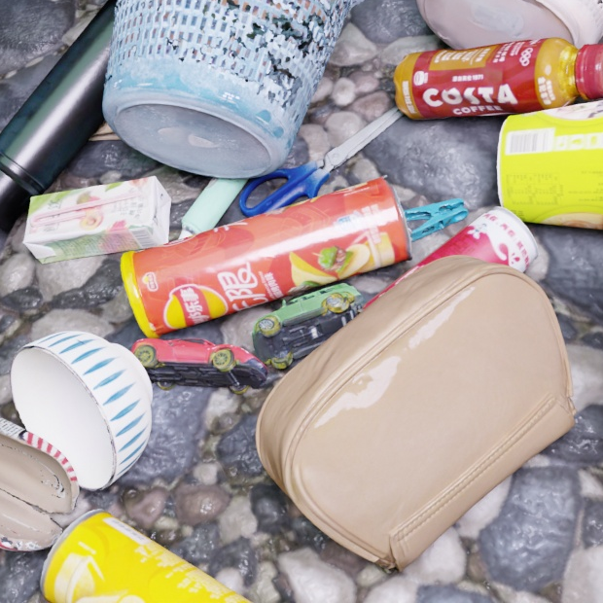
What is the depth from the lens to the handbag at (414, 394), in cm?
57.6
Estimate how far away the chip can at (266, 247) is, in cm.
69.1
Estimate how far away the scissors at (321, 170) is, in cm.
77.8
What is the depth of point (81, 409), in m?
0.621
